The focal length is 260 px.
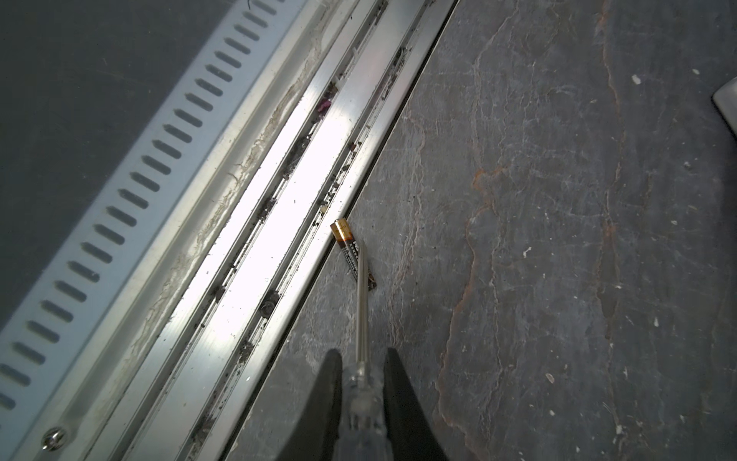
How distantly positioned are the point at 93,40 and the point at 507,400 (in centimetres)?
32.9

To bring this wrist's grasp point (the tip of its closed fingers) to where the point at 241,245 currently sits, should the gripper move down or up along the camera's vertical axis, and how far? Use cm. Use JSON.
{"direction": "up", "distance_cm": 3.6}

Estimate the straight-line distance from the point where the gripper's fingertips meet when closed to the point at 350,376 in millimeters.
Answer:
14

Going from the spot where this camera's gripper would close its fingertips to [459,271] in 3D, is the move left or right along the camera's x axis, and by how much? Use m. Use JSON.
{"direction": "right", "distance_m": 0.064}

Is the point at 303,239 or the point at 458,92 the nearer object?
the point at 303,239

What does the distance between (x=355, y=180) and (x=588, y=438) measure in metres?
0.21

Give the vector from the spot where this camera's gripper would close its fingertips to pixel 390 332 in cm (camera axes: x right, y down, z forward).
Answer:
(1.8, 1.4, 6.3)

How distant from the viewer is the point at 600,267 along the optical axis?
0.18 meters

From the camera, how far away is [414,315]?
0.526 feet

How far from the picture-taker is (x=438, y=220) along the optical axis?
17.0 centimetres

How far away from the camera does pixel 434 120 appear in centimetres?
18.0

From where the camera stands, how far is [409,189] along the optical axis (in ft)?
0.56

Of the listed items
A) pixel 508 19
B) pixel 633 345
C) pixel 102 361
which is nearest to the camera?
pixel 102 361

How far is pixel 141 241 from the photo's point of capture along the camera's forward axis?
148 mm

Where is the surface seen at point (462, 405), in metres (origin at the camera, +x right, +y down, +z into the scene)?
(0.061, 0.105, 0.156)

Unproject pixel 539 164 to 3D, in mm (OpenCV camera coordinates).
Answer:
(126, -37, 184)

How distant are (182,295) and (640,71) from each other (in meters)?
0.36

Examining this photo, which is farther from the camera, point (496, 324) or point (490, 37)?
point (490, 37)

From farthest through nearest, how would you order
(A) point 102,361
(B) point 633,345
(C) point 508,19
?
(C) point 508,19 → (B) point 633,345 → (A) point 102,361

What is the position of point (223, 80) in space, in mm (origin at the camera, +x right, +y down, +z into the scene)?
(-89, -84, 166)

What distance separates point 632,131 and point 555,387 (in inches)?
7.35

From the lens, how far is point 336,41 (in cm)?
18.0

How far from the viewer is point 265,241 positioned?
15.8cm

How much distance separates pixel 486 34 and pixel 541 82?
0.174 feet

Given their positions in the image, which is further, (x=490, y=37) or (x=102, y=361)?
(x=490, y=37)

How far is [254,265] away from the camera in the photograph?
0.15m

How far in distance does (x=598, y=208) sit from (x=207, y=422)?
0.28 m
